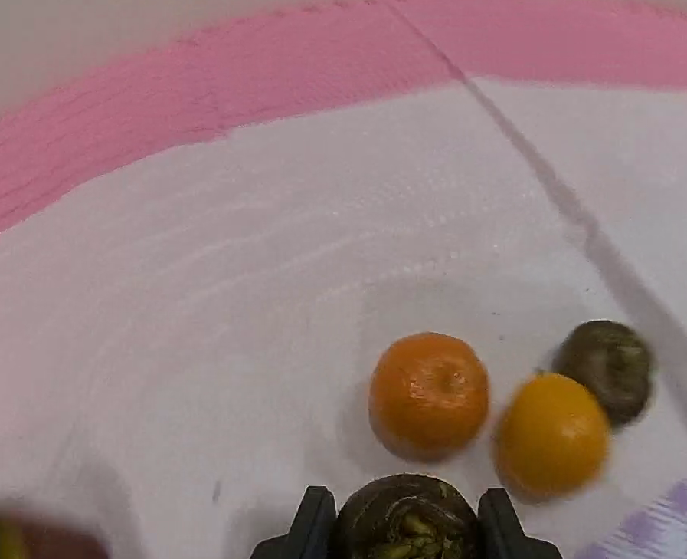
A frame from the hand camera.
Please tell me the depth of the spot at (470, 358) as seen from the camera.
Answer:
13.4 cm
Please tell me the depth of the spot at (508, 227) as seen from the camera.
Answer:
19.4 cm
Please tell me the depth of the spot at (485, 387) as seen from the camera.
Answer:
13.3 cm
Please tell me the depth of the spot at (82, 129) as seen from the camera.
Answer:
24.7 cm
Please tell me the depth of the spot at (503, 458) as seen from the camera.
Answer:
13.4 cm
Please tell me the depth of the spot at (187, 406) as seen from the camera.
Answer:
15.4 cm
